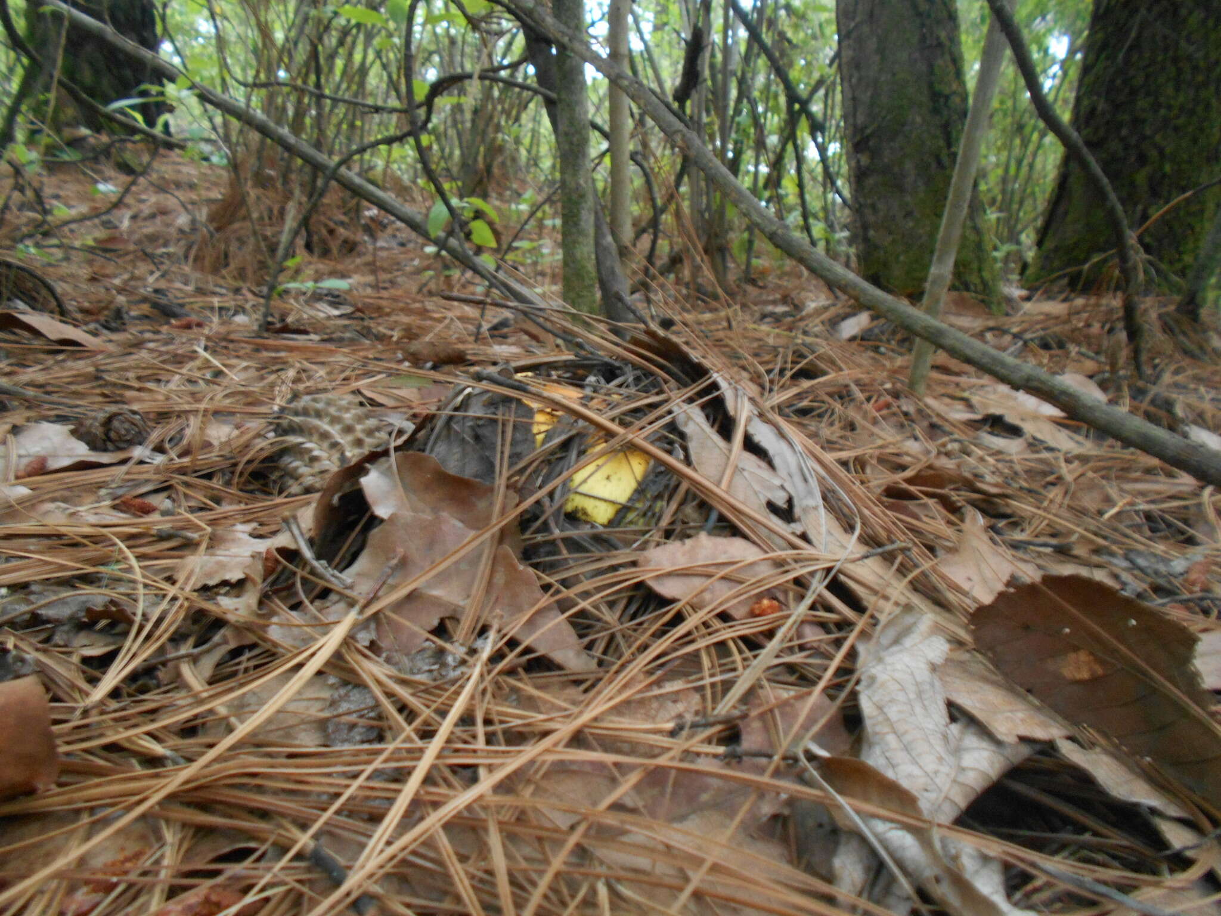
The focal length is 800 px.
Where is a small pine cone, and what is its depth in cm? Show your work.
Location: (112, 430)
Edge pixels: (72, 433), (148, 426)
Size in pixels = √((148 − 72)² + (433 − 426)²) = 76 px
True size ≈ 3.5 cm
Depth = focal length × true size ÷ size in pixels = 800 × 3.5 ÷ 76 = 36.8 cm
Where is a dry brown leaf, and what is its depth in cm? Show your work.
Location: (452, 589)
Edge pixels: (362, 484), (591, 670)
Size in pixels = √((591 − 362)² + (670 − 484)²) = 295 px
True size ≈ 10.1 cm
Depth = focal length × true size ÷ size in pixels = 800 × 10.1 ÷ 295 = 27.4 cm
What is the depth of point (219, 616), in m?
0.26
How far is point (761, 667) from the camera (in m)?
0.24
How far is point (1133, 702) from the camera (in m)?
0.23
